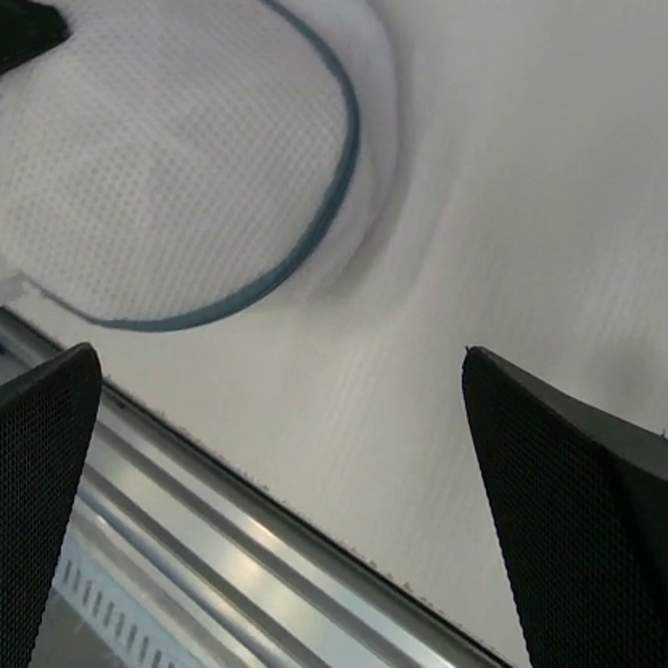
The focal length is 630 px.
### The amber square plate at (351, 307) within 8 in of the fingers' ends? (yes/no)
I can't see the amber square plate here.

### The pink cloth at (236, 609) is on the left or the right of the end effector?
I'd need a view that shows the pink cloth, and this one doesn't.

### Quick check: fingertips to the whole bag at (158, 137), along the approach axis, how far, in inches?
That'd be 4.4 in.

